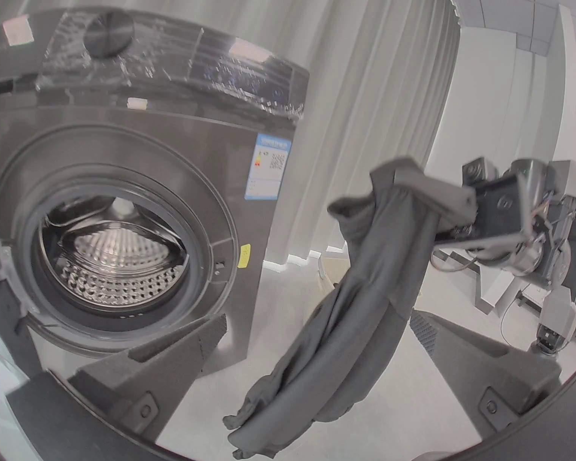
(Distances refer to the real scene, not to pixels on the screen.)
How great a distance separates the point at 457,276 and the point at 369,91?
1.923 meters

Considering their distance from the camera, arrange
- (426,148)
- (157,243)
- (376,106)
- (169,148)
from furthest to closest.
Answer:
1. (426,148)
2. (376,106)
3. (157,243)
4. (169,148)

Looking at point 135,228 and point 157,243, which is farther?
point 157,243

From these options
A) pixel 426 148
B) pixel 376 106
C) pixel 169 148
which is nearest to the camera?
pixel 169 148

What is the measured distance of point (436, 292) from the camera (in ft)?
3.989

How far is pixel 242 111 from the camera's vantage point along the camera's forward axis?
24.2cm

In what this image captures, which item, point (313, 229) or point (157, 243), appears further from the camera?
point (313, 229)

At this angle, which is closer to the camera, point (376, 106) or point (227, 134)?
point (227, 134)

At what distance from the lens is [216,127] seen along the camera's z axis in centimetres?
23.9

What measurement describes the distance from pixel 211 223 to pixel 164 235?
1.172ft

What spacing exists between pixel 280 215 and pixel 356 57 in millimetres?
908

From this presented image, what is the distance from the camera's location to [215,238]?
33.8 cm

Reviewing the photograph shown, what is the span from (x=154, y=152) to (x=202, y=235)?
15.3 centimetres

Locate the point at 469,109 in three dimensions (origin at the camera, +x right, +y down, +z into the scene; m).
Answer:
(1.958, -1.316, 1.333)

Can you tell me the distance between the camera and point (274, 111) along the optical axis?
26.2cm

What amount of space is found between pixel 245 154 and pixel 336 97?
736 mm

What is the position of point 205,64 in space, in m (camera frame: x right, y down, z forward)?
(-0.107, -0.199, 0.184)

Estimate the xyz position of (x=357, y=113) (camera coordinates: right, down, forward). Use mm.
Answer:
(366, -643, 913)

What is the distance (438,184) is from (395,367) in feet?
2.944

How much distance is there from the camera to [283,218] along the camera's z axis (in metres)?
1.030

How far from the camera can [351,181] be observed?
1193mm

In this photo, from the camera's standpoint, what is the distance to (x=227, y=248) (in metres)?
0.359

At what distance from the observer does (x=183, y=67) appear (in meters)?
0.171
